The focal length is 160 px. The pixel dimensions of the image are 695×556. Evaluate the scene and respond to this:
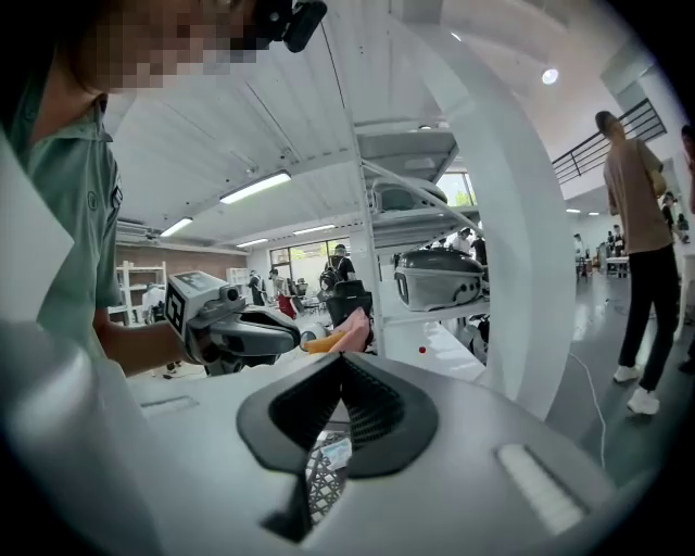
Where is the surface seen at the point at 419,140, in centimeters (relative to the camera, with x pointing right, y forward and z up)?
(39.1, 67.4, 70.7)

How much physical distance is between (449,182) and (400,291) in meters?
4.424

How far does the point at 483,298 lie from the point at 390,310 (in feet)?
1.449

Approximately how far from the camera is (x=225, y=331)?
0.524 ft

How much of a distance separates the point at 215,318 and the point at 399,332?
145.7 cm

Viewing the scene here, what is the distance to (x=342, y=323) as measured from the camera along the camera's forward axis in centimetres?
167.4

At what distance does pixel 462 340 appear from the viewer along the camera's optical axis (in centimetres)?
108.0

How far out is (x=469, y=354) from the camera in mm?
811

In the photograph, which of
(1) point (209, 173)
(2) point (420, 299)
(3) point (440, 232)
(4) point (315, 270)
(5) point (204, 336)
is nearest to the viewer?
(5) point (204, 336)

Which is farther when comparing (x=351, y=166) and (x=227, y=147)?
(x=351, y=166)

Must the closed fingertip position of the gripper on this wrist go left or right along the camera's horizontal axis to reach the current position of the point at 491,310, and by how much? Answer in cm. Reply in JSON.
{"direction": "right", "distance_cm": 54.3}

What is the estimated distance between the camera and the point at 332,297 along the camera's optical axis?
1718 mm

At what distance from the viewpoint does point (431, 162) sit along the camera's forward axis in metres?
0.884

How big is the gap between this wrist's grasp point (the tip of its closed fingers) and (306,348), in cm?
125.5

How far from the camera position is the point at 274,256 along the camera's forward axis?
5.130 meters

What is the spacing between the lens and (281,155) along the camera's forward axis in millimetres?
1898

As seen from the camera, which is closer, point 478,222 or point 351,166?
point 478,222

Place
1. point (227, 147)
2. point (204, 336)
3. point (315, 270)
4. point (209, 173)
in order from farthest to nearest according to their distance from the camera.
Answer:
1. point (315, 270)
2. point (209, 173)
3. point (227, 147)
4. point (204, 336)

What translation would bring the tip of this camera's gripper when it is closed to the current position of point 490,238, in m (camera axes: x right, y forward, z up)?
(0.505, 0.342, 0.180)

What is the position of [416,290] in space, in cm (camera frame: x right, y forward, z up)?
(29.2, 64.1, -6.3)

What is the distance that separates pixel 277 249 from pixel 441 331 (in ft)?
16.727

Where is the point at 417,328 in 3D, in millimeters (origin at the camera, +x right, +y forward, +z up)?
(668, 1405, -494)

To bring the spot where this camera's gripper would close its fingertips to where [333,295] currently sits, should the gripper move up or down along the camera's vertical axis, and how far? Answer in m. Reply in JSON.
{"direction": "down", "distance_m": 0.167}

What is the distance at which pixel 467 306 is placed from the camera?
0.575m

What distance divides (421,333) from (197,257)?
5.968m

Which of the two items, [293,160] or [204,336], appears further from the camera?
[293,160]
